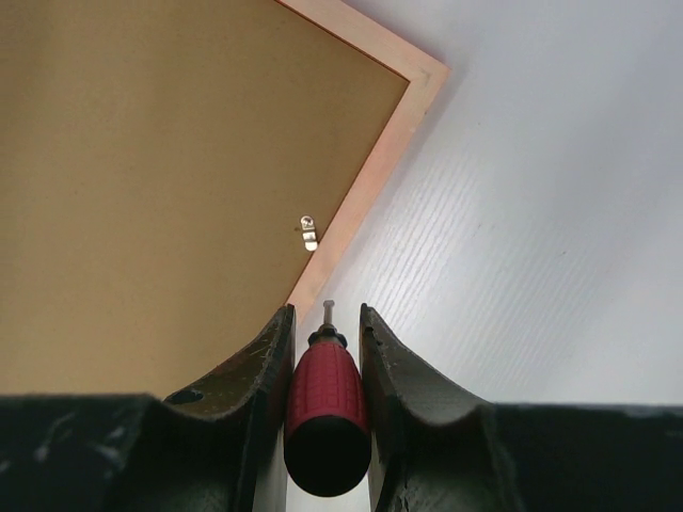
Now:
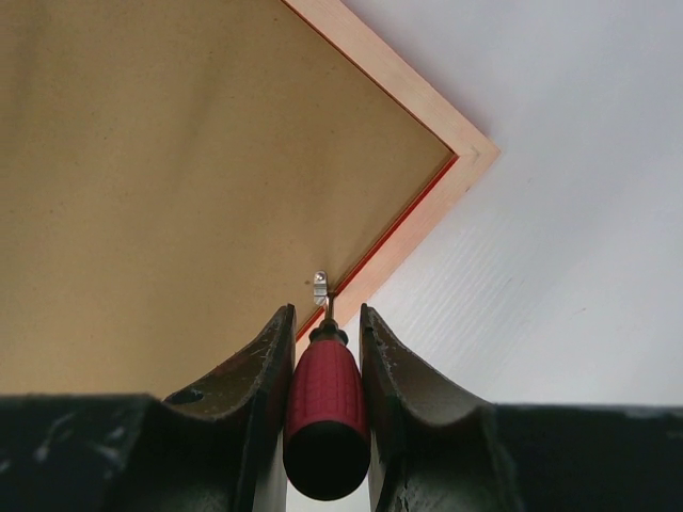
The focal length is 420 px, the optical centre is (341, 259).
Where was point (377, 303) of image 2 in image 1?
[365, 240]
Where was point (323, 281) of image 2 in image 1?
[311, 225]
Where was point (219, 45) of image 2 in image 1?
[182, 22]
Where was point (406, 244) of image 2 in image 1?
[378, 176]
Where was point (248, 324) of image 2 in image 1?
[250, 273]
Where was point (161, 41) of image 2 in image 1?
[137, 28]
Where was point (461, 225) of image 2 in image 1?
[430, 151]
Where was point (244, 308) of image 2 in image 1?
[245, 258]
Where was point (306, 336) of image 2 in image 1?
[302, 278]
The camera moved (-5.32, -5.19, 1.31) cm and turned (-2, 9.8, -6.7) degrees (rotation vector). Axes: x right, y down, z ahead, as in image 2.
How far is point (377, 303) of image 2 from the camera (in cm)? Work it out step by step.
Same point in image 1: (365, 240)
Lens distortion: small
With the camera's turn undone = (365, 240) rotated by (2, -9.8, 6.7) degrees = (296, 224)
Parallax in x = 296 - 377 = -81 px
Pixels from centre = 296 - 341 = -45 px
Depth = (focal length * move right - pixels from centre * move ahead) / parallax = (420 * (-5.32) - (-45) * 1.31) / (-81) = (-2234.4 - (-58.95)) / (-81) = -2175.45 / (-81) = 26.9 cm
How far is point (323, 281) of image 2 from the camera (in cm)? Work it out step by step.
Same point in image 1: (311, 225)
Lens distortion: small
With the camera's turn undone = (311, 225) rotated by (2, -9.8, 6.7) degrees = (242, 201)
Parallax in x = 242 - 323 = -81 px
Pixels from centre = 242 - 341 = -99 px
Depth = (focal length * move right - pixels from centre * move ahead) / parallax = (420 * (-5.32) - (-99) * 1.31) / (-81) = (-2234.4 - (-129.69)) / (-81) = -2104.71 / (-81) = 26.0 cm
